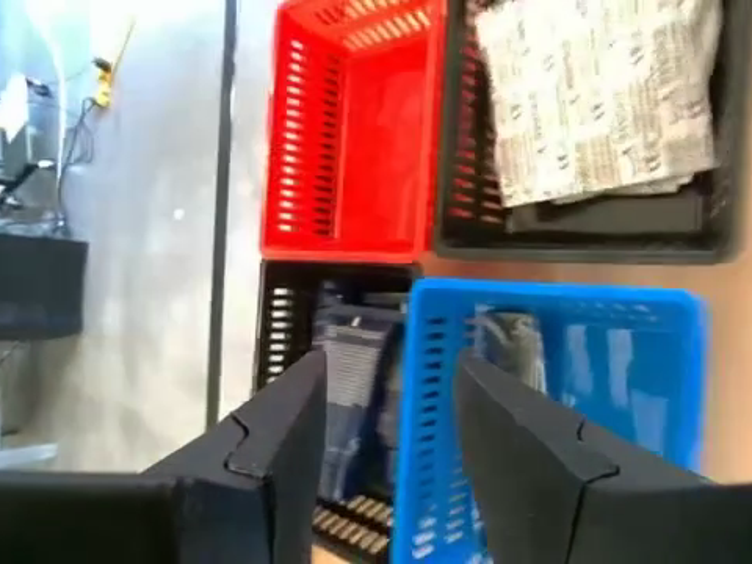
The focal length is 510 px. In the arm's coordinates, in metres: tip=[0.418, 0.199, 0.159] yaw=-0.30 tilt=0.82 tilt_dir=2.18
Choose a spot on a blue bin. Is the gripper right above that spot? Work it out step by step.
Blue bin: at (556, 376)
Where the gripper would land: (594, 359)
Error right in the image ~ -0.016 m
Error up in the image ~ -0.008 m
Image right, in the arm's axes = (cos(yaw), sin(yaw)) = (cos(-0.30), sin(-0.30)) = (0.955, -0.296)
Image up, in the arm's axes = (-sin(yaw), cos(yaw)) = (0.296, 0.955)
Move = error right * image right + error up * image up = -0.016 * (0.955, -0.296) + (-0.008) * (0.296, 0.955) = (-0.018, -0.003) m
Goal = tip + move = (0.418, 0.199) + (-0.018, -0.003) = (0.400, 0.196) m
Length of the move = sqrt((-0.018)**2 + (-0.003)**2) = 0.018 m
Lined up (within 0.02 m)? 0.018 < 0.02, so yes
